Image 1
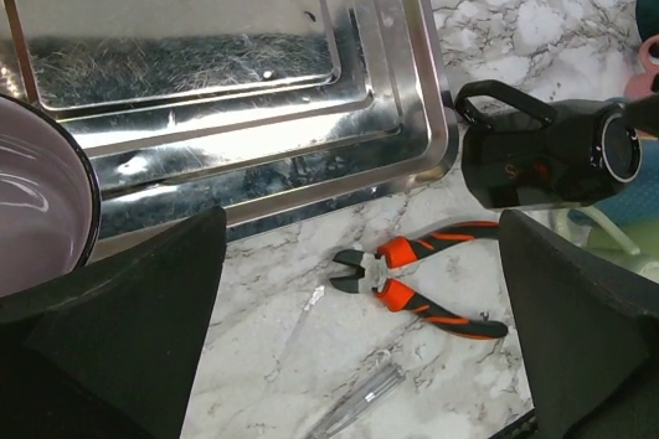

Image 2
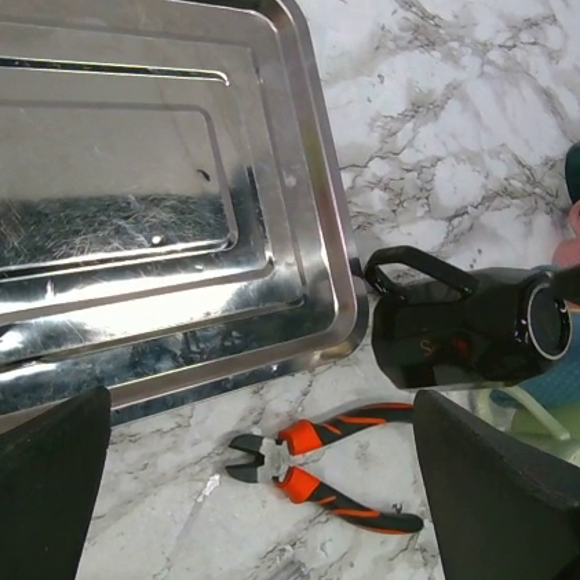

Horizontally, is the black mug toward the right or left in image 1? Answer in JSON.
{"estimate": "right"}
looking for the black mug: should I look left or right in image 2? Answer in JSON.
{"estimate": "right"}
